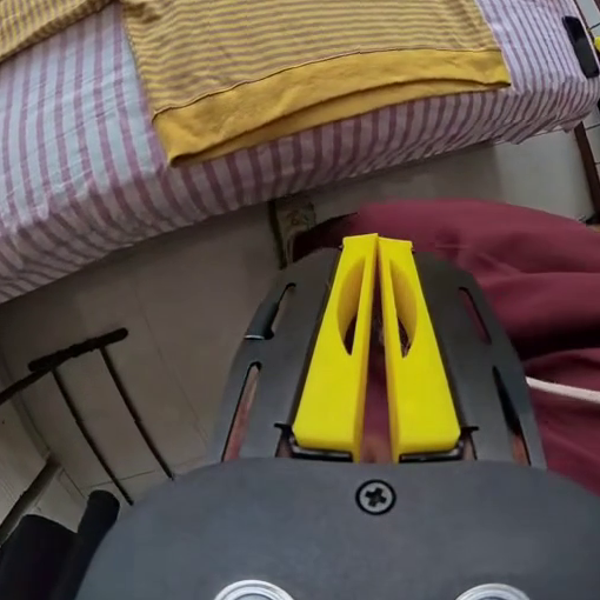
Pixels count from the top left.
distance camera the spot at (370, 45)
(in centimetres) 47.0 centimetres
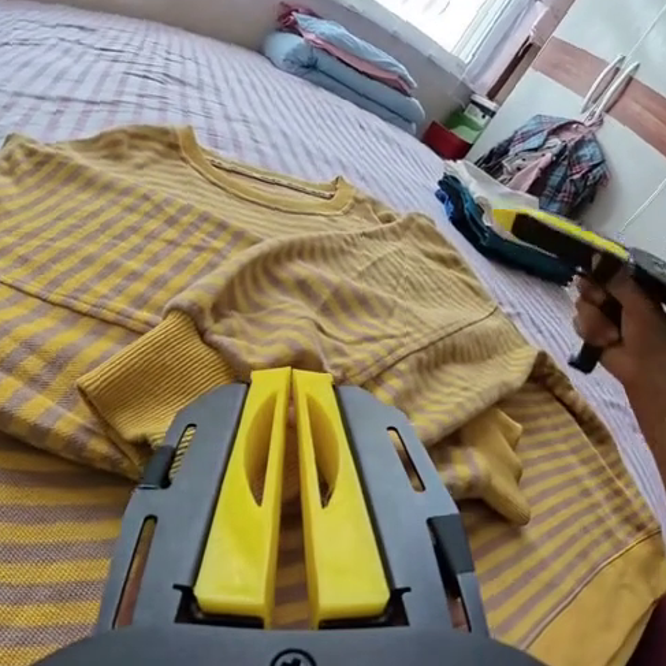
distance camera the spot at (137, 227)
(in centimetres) 28.5 centimetres
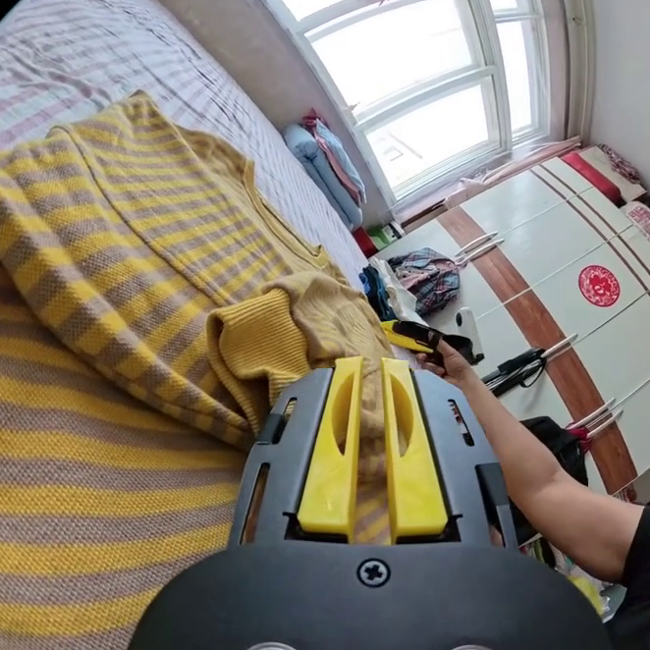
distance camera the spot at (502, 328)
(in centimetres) 163.3 centimetres
